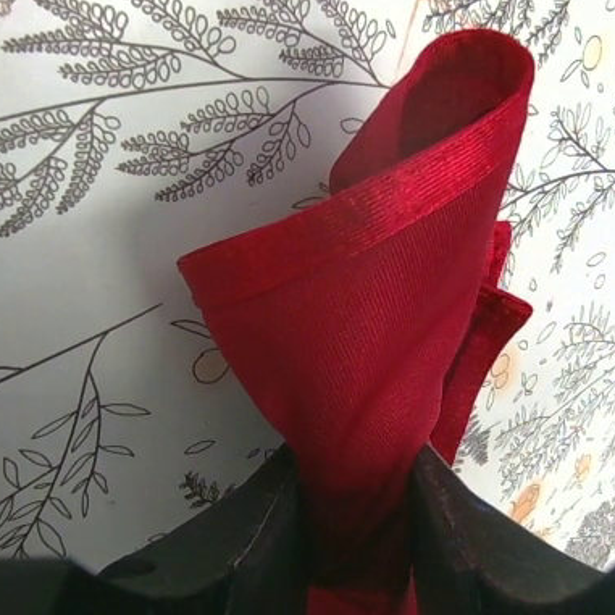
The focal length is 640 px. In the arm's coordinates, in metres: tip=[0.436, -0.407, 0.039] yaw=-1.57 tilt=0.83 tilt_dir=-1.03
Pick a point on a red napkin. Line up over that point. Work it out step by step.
Red napkin: at (357, 313)
Spot straight below the gripper: (318, 426)
Gap right in the picture ≈ -0.019 m, ignoring height (the point only appears right of the landing spot because of the viewpoint)
Gap up in the picture ≈ 0.047 m
Picture right, in the arm's axes = (cos(yaw), sin(yaw)) = (cos(-1.57), sin(-1.57)) = (0.001, -1.000)
Picture up, in the arm's axes = (-sin(yaw), cos(yaw)) = (1.000, 0.001)
Move = gap right × picture right + gap up × picture up = -0.019 × (0.001, -1.000) + 0.047 × (1.000, 0.001) = (0.047, 0.019) m
New position = tip + move = (0.436, -0.407) + (0.047, 0.019) = (0.483, -0.388) m
Distance to move = √(0.047² + 0.019²) = 0.051 m
Lined up to begin with (within 0.02 m)? 0.051 ≥ 0.02, so no
